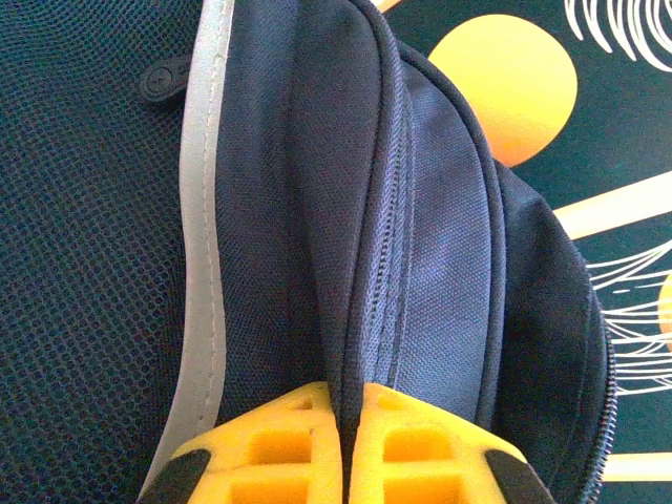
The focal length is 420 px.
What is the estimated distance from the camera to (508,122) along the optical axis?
1.611ft

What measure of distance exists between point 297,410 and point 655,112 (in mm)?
523

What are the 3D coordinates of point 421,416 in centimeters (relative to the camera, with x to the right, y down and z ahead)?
(1.6, 3.0, 7.6)

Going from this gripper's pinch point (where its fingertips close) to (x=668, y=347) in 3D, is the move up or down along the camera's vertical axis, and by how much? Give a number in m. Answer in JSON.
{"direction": "down", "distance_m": 0.076}

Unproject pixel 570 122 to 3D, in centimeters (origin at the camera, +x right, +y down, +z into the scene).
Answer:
(26.7, -14.9, 46.5)

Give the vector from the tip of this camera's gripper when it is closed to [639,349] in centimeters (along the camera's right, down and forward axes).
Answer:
(37.4, 8.2, 41.1)

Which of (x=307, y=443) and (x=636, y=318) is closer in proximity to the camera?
(x=307, y=443)

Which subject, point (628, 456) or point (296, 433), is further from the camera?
point (628, 456)

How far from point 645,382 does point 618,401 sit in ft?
0.138

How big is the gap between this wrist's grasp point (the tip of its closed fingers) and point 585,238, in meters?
0.504

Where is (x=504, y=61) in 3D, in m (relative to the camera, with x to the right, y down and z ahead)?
(0.196, -0.222, 0.473)

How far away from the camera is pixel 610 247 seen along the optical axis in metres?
0.487

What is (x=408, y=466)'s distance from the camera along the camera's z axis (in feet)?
0.197

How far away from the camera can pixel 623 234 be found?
0.477m

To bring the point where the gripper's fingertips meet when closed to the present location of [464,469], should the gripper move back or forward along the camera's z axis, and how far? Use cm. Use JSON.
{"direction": "back", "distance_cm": 3.5}

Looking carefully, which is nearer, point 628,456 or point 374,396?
point 374,396

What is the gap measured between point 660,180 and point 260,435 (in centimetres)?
53.7

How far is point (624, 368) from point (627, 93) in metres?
0.329

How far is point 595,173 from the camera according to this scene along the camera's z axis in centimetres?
47.0

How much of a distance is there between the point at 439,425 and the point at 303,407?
2.5 cm

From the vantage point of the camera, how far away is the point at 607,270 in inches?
19.52

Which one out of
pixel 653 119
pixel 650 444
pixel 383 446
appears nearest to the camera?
pixel 383 446

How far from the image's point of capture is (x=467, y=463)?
0.060m

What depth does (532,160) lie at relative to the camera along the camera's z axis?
19.42 inches

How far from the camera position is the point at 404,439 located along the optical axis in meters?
0.071

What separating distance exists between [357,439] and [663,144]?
525 millimetres

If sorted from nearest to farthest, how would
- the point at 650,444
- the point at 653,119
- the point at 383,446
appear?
the point at 383,446
the point at 653,119
the point at 650,444
